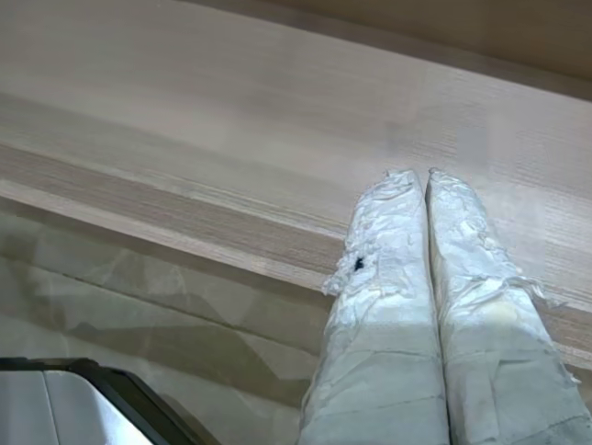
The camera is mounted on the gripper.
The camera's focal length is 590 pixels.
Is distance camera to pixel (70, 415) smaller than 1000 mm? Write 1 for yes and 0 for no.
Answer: 1
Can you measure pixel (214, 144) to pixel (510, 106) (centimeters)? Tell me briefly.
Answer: Pixel (510, 106) lies at a distance from pixel (214, 144) of about 20.7 cm.
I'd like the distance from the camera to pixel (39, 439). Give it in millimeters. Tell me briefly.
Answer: Measured from the camera, pixel (39, 439) is 404 mm away.
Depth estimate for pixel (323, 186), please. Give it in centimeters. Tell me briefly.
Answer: Pixel (323, 186) appears at a camera distance of 40.8 cm.
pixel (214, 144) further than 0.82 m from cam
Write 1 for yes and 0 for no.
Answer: 0
